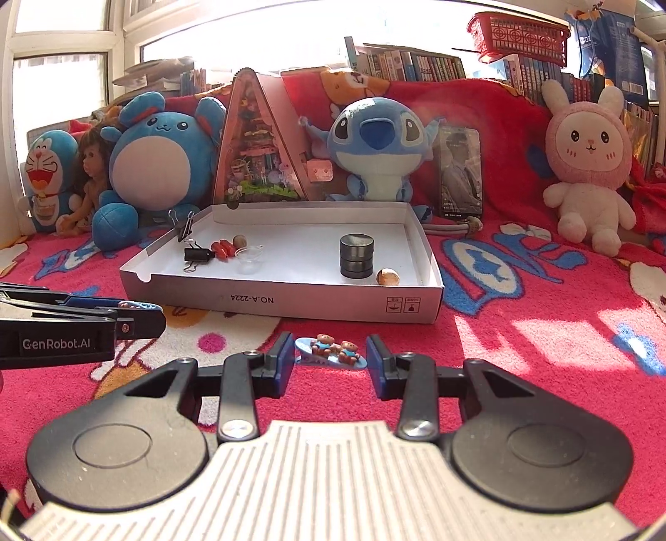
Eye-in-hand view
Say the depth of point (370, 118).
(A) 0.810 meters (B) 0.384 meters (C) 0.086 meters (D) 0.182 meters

B

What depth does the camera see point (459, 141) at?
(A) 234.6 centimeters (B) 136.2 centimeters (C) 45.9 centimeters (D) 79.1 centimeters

C

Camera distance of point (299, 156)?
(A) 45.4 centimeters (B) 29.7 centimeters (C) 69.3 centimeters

A

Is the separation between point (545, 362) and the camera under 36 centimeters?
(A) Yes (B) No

A

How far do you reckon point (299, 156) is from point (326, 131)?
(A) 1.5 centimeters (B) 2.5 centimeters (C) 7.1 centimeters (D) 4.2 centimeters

C

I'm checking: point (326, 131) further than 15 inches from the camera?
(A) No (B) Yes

B

